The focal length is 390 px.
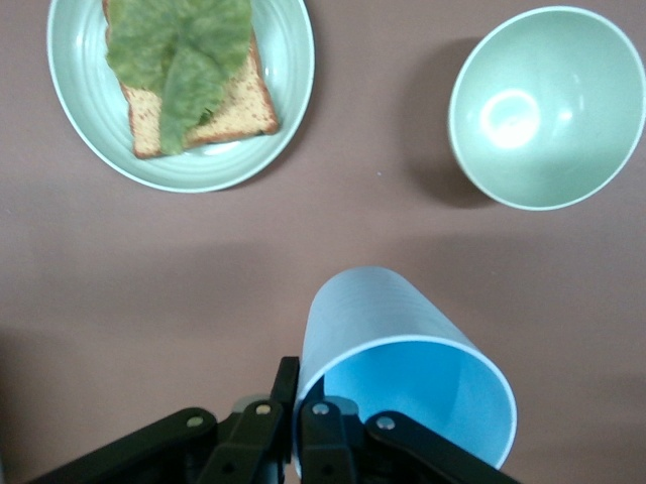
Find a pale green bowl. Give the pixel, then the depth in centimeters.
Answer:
[546,106], 30.7 centimeters

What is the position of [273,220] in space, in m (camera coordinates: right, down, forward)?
(-0.046, -0.022, 0.338)

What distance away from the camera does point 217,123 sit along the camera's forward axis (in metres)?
0.299

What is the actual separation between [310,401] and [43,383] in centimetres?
37.1

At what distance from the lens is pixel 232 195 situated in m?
0.334

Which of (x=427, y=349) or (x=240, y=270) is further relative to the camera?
(x=240, y=270)

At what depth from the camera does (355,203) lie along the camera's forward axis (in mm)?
335

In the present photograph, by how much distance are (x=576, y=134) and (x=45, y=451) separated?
0.561 meters

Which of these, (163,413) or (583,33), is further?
(163,413)

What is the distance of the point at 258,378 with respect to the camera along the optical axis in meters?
0.368

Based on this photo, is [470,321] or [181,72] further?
[470,321]

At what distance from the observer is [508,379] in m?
0.368

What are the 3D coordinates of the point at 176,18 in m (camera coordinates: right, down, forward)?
(-0.108, -0.165, 0.280)

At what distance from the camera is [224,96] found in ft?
0.957

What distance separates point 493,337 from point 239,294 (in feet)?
0.772

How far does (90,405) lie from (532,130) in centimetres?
47.1

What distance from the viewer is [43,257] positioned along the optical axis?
1.134 ft

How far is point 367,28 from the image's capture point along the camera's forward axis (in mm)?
307
